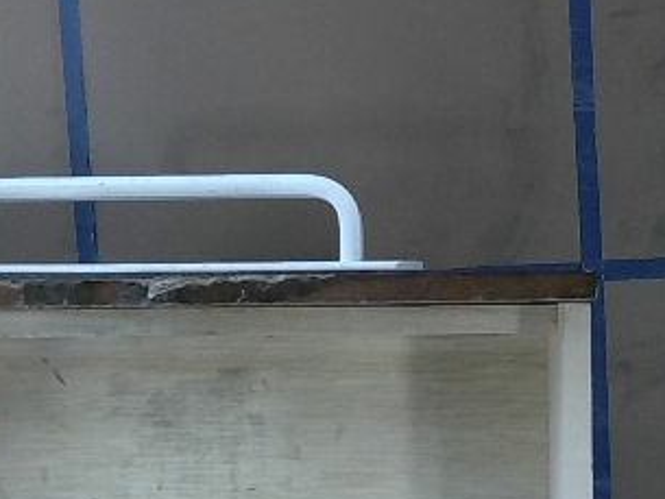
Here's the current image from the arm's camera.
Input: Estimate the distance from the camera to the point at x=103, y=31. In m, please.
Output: 0.495
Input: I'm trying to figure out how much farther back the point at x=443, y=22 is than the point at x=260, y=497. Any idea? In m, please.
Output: 0.090
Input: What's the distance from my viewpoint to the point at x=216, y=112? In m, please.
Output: 0.492
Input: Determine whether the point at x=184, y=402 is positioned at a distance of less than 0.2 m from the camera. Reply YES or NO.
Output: NO
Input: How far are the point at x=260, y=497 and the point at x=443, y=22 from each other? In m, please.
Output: 0.234
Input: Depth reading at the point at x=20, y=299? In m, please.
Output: 0.326
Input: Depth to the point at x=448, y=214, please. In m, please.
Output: 0.482
